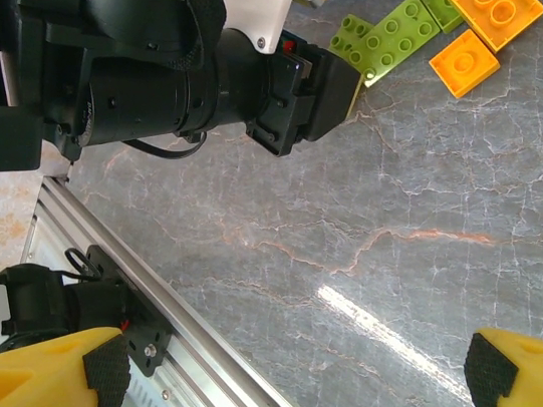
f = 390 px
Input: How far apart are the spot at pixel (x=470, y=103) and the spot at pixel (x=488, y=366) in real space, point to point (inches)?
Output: The real-world distance between the spot at pixel (x=470, y=103) and the spot at pixel (x=488, y=366) is approximately 9 inches.
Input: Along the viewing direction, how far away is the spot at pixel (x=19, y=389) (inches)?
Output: Looking through the camera, the spot at pixel (x=19, y=389) is about 3 inches away.
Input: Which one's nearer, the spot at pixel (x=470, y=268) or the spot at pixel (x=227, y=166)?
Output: Between the spot at pixel (x=227, y=166) and the spot at pixel (x=470, y=268), the nearer to the camera turns out to be the spot at pixel (x=470, y=268).
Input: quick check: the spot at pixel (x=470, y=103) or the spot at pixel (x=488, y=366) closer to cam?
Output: In the depth comparison of the spot at pixel (x=470, y=103) and the spot at pixel (x=488, y=366), the closer one is the spot at pixel (x=488, y=366).
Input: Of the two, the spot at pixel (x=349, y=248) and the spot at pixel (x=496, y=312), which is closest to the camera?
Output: Of the spot at pixel (x=349, y=248) and the spot at pixel (x=496, y=312), the shallower in depth is the spot at pixel (x=496, y=312).
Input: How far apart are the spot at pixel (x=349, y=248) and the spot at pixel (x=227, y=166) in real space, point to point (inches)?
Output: Going straight from the spot at pixel (x=349, y=248) to the spot at pixel (x=227, y=166) covers 6 inches.
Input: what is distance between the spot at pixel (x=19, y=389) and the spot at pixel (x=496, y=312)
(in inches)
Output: The Euclidean distance from the spot at pixel (x=19, y=389) to the spot at pixel (x=496, y=312) measures 10 inches.
